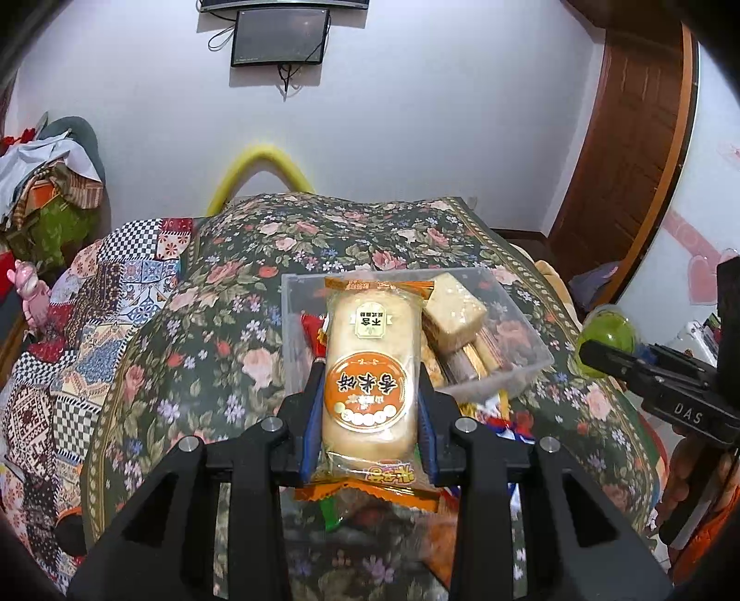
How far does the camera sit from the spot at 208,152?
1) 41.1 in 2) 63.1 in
1)
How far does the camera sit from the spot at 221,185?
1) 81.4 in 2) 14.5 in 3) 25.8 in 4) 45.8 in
4)
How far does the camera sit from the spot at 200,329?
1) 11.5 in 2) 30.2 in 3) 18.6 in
1)
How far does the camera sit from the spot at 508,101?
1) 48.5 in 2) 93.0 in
1)
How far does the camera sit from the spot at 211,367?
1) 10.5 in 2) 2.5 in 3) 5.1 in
1)
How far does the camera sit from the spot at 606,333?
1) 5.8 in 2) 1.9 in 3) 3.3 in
1)
